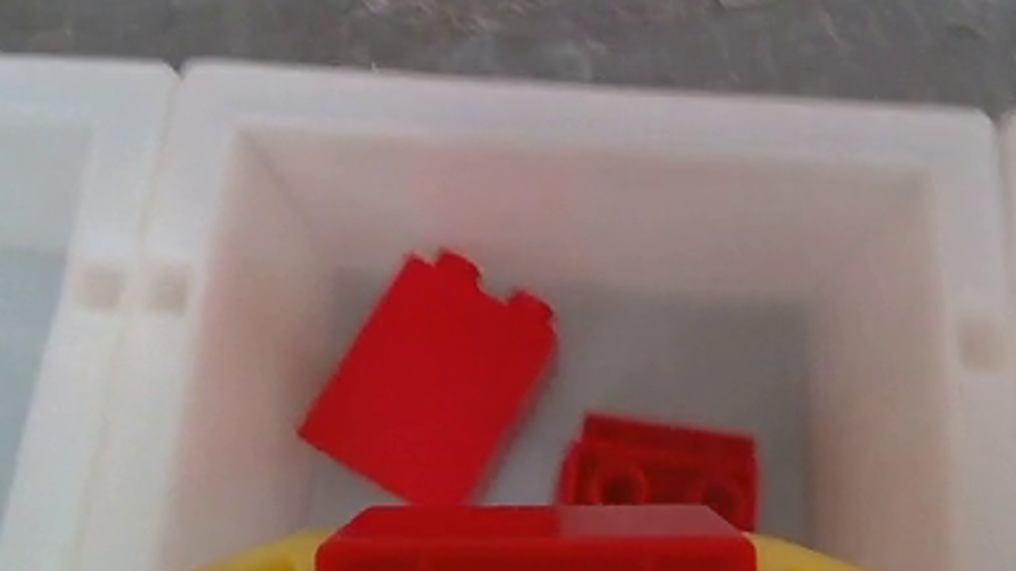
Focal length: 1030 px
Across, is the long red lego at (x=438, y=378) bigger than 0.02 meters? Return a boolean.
True
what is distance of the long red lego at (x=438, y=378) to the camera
18 centimeters
